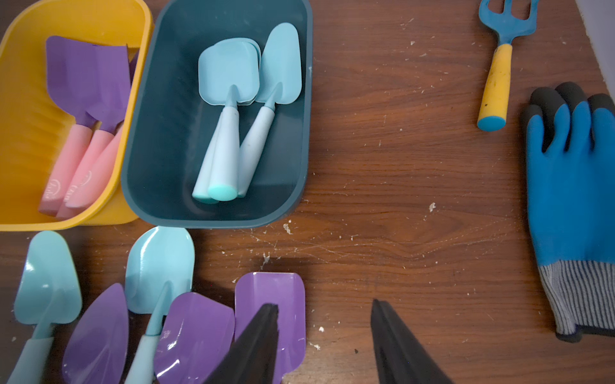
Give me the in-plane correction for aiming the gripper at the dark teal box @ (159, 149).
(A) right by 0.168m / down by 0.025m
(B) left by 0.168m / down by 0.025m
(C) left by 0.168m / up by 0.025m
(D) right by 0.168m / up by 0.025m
(C)
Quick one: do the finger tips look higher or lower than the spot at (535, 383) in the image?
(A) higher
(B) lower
(A)
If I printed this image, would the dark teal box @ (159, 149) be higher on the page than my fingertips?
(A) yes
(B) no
(A)
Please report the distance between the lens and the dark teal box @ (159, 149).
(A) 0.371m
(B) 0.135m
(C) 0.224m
(C)
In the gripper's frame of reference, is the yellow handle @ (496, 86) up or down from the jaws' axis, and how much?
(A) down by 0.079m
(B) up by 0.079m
(B)
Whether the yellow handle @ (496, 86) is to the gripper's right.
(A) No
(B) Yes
(B)
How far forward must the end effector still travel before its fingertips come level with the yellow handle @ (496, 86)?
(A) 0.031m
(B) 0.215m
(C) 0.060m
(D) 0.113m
(B)
